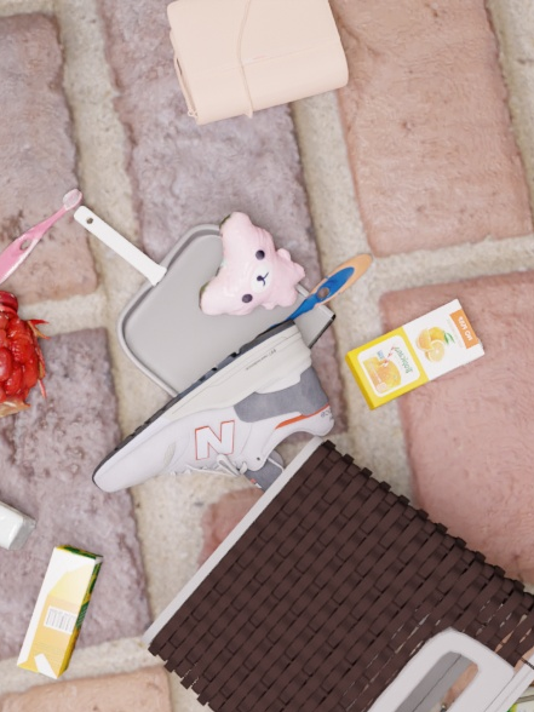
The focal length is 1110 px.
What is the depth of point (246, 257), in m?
1.020
